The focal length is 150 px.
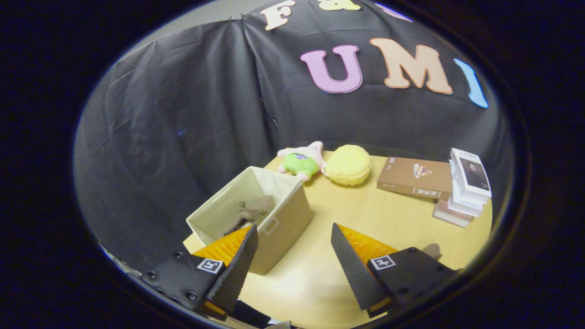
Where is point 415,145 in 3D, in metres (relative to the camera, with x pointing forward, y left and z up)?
(0.537, -0.566, 0.138)

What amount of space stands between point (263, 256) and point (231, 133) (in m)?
0.731

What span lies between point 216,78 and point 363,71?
0.765 metres

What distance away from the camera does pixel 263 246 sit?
263mm

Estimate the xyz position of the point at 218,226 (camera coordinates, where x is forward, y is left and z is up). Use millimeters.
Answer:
(362, 223, -185)

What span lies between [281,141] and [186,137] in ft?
1.879

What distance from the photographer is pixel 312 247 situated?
0.341 meters

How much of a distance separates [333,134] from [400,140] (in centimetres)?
36.0

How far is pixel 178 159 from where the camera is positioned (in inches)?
23.08

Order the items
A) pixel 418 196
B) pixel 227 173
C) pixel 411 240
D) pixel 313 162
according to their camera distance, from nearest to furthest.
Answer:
pixel 411 240, pixel 418 196, pixel 313 162, pixel 227 173

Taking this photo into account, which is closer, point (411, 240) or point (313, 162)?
point (411, 240)

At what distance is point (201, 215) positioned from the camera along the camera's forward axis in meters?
0.318

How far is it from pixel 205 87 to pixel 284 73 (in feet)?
1.502

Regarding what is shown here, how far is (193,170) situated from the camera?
25.73 inches

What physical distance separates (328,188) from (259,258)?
13.77 inches

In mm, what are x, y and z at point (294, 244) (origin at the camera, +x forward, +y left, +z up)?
(364, 5, -231)

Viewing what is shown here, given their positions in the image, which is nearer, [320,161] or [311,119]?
[320,161]

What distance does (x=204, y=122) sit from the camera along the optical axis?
2.147ft

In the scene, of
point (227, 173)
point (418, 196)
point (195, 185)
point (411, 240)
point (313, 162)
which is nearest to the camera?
point (411, 240)

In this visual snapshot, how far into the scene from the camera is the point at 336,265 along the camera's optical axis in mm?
277

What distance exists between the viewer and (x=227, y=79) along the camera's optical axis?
647mm

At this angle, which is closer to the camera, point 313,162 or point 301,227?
point 301,227

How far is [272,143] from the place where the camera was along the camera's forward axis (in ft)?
3.101
